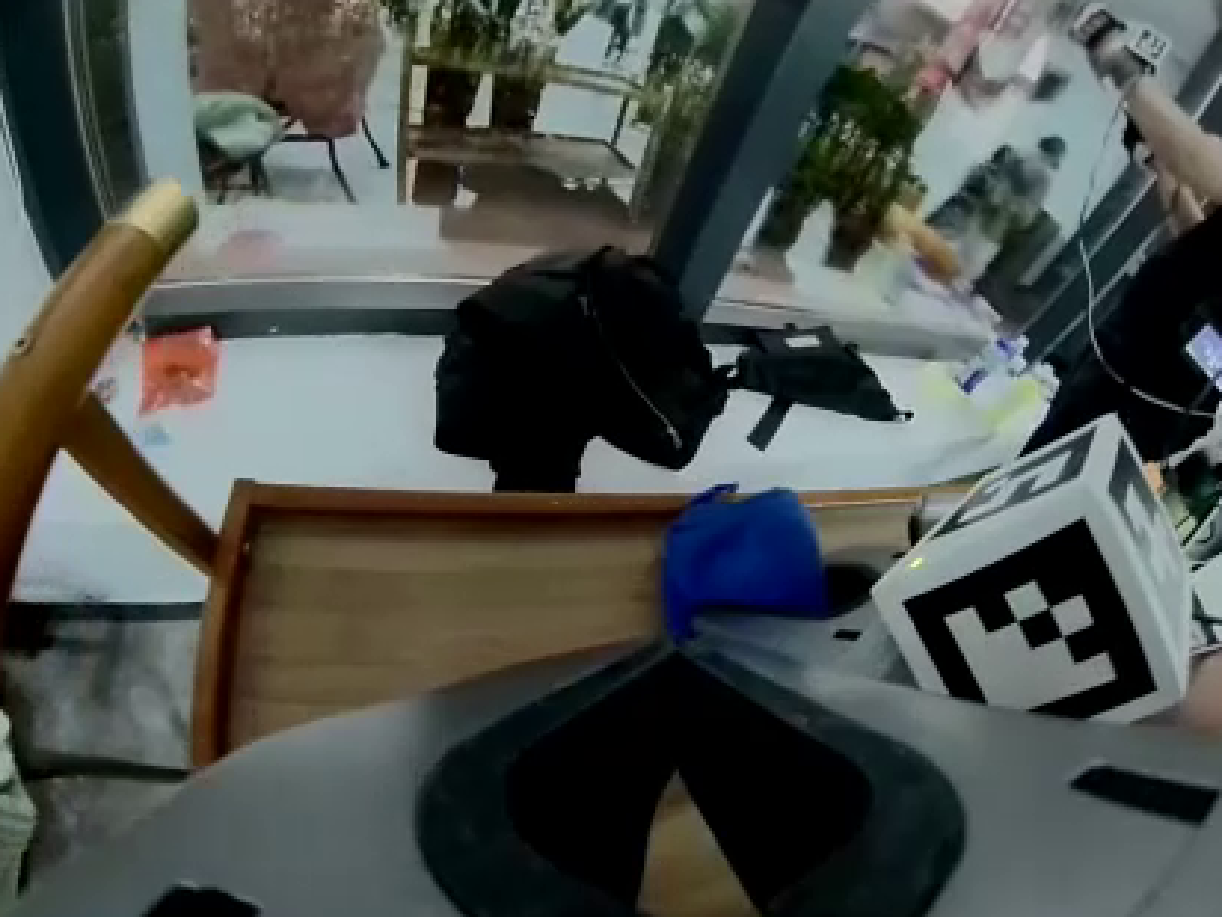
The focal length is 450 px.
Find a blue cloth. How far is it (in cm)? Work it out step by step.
Location: (751, 553)
Opposite edges: (666, 568), (817, 541)
Apparent size = sqrt((817 - 666)^2 + (568 - 541)^2) = 153 px
Physical size: about 7.3 cm
Distance = focal length * physical size / apparent size = 450 * 7.3 / 153 = 21.5 cm
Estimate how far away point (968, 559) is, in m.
0.096
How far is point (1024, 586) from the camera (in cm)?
8.6
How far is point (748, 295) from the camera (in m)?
0.973
